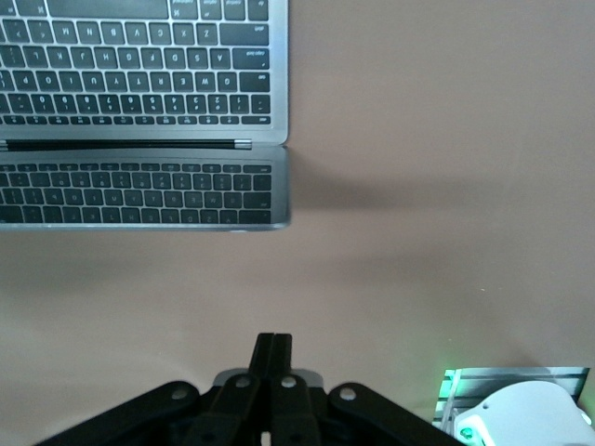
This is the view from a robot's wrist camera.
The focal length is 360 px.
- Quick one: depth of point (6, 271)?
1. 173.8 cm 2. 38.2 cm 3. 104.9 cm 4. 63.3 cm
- 2. 38.2 cm
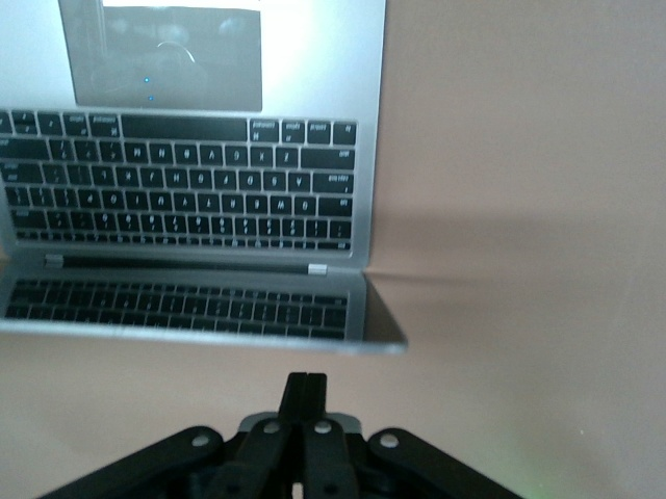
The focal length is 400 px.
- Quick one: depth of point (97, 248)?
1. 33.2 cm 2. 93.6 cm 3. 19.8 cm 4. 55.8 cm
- 1. 33.2 cm
